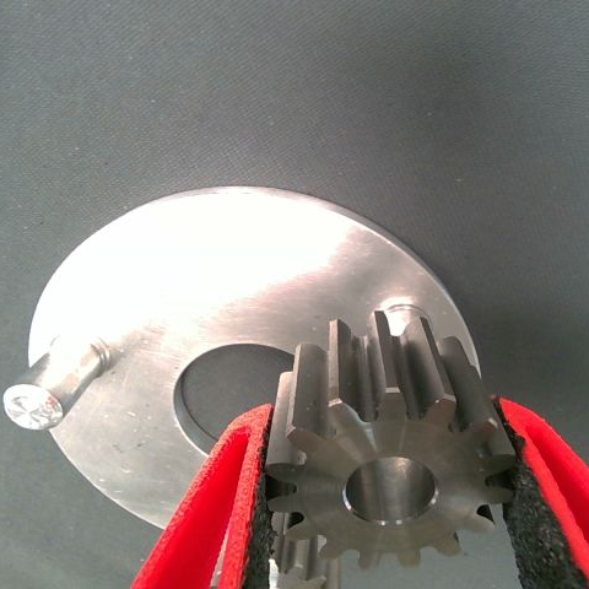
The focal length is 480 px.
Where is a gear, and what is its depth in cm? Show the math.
Pixel: (389, 441)
Endpoints: (272, 426), (514, 458)
Apparent size = sqrt((514 - 272)^2 + (458 - 426)^2) = 244 px
Physical size ≈ 4.1 cm
Depth = focal length * physical size / apparent size = 480 * 4.1 / 244 = 8.1 cm
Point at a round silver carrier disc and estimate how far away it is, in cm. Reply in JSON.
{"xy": [201, 270], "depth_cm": 12.5}
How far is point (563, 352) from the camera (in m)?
0.140
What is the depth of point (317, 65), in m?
0.108
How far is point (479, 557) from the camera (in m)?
0.186
